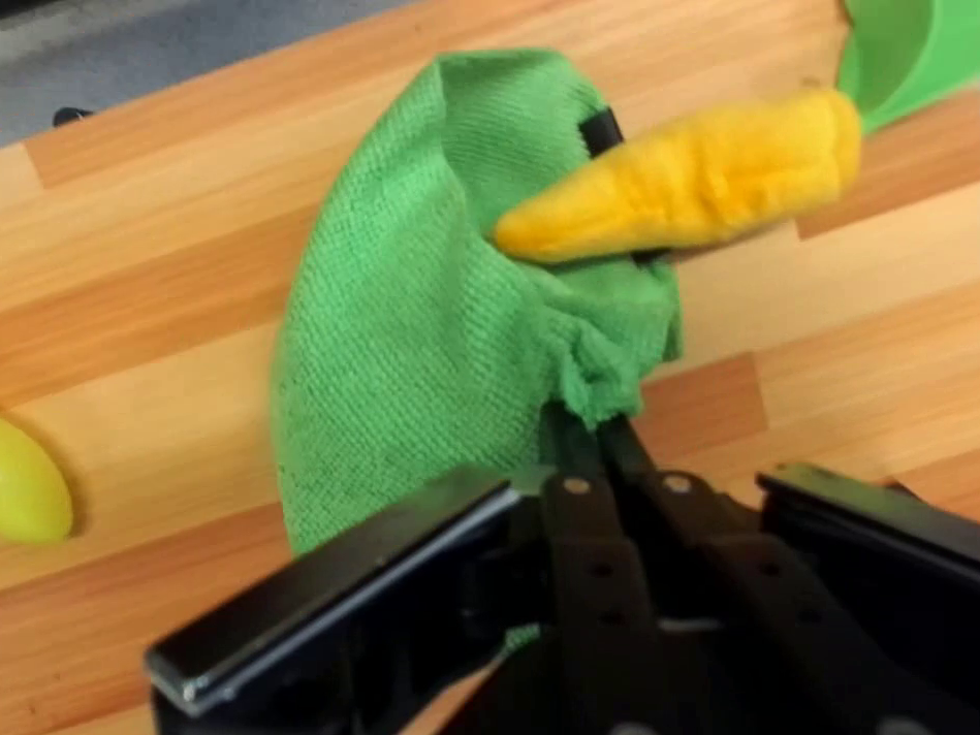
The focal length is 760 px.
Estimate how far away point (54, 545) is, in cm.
27.4
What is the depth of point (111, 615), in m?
0.282
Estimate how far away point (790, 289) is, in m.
0.249
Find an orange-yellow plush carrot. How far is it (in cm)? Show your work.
Location: (737, 166)
Edge pixels: (662, 125), (695, 245)
Size in pixels = sqrt((695 - 662)^2 + (245 - 125)^2) = 124 px
Physical size ≈ 3.4 cm
Depth = focal length * physical size / size in pixels = 760 * 3.4 / 124 = 20.8 cm
